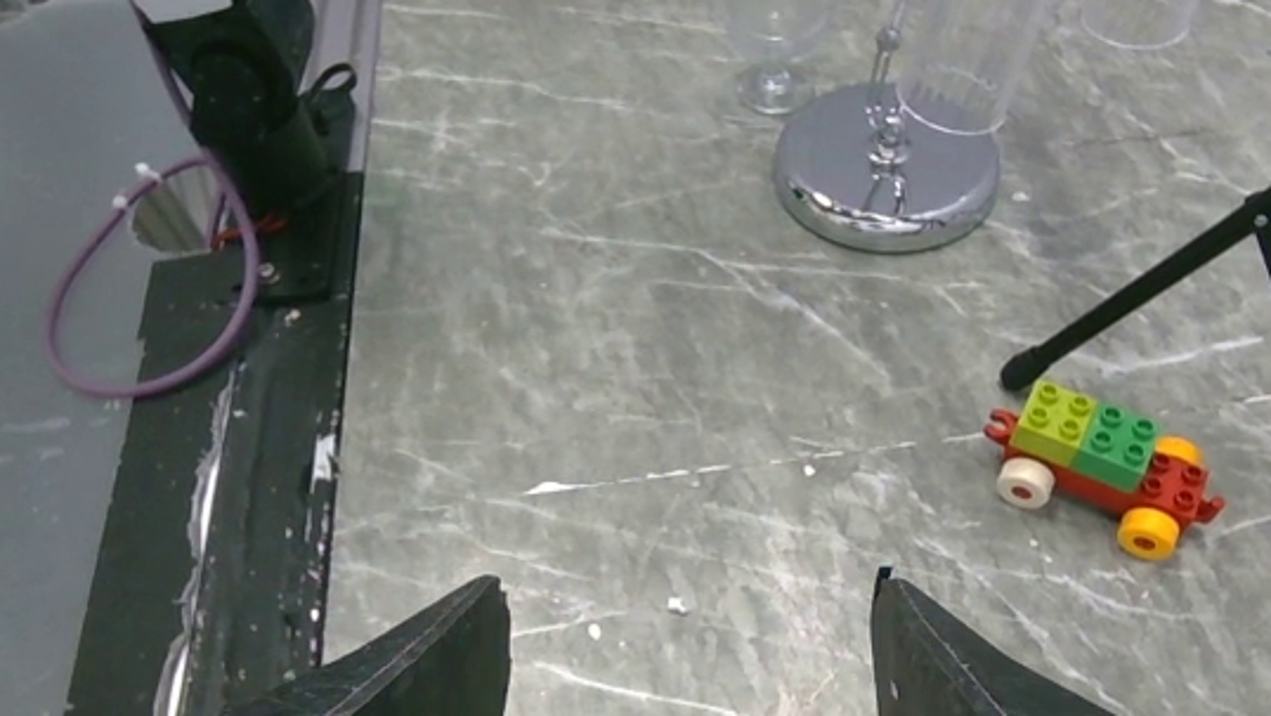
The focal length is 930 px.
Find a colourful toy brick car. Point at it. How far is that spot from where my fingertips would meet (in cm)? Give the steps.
Where the fingertips would meet: at (685, 604), depth ≈ 14.9 cm
Colourful toy brick car: at (1076, 445), depth ≈ 45.0 cm
Forward = object depth - fingertip depth = 45.0 - 14.9 = 30.1 cm
Right of the fingertips ≈ 17.9 cm
Down from the fingertips ≈ -4.0 cm
Straight-line distance = sqrt(forward^2 + right^2 + down^2) = sqrt(30.1^2 + 17.9^2 + (-4.0)^2) = 35.2 cm
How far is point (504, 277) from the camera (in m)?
0.58
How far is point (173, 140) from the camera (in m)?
0.65
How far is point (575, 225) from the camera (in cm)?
60.1
